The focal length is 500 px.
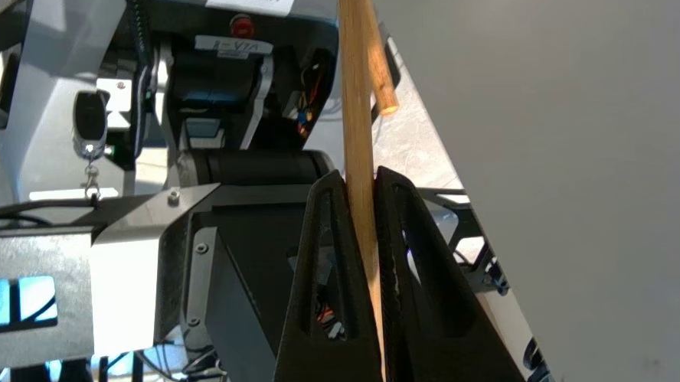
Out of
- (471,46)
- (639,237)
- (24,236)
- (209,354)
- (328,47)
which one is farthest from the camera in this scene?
(328,47)

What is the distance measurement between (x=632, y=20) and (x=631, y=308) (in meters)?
0.087

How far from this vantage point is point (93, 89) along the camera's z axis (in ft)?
2.045

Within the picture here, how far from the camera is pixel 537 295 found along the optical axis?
16.1 centimetres

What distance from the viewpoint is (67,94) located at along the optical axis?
61.6 centimetres

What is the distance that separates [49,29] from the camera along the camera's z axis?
55.4 cm

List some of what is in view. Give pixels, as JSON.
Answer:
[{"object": "chopstick", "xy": [357, 83]}]

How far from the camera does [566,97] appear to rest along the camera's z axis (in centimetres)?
16.5

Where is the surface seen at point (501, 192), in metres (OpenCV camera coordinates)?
(0.056, 0.001, 0.177)

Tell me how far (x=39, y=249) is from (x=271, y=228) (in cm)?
18.1

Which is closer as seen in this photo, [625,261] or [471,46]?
[625,261]

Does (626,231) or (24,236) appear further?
(24,236)

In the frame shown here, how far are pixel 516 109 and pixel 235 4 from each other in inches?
19.13

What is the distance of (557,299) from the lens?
0.156 meters

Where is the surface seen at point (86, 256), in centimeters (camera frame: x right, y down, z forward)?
(-20.0, 5.2, 38.1)

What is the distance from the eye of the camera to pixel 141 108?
73.0 centimetres

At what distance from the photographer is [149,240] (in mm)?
395

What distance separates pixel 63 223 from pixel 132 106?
39.4 centimetres
